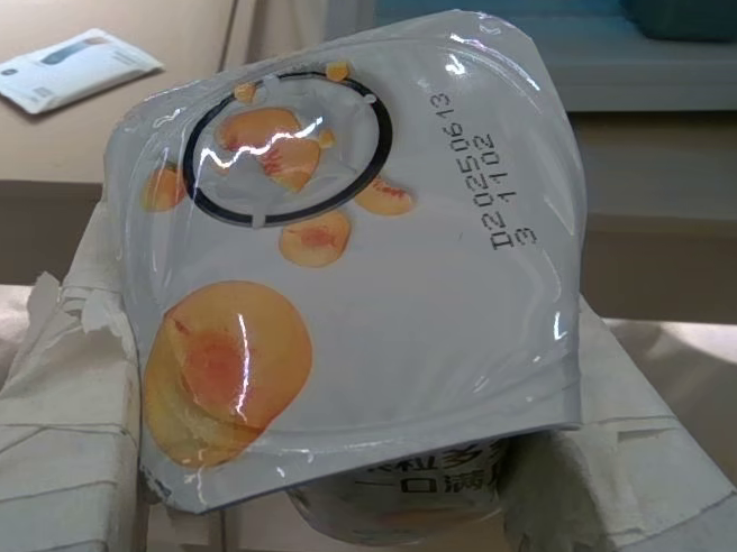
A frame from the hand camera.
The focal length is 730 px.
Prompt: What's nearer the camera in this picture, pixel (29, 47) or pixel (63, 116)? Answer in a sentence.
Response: I'd say pixel (63, 116).

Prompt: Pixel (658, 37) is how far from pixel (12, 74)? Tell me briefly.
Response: About 0.477 m apart.

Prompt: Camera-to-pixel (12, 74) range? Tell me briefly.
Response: About 0.531 m.

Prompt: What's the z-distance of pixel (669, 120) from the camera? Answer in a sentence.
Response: That's 0.574 m.

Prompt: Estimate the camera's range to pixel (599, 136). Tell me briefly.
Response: About 0.549 m from the camera.

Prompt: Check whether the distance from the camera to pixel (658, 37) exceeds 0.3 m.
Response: Yes.

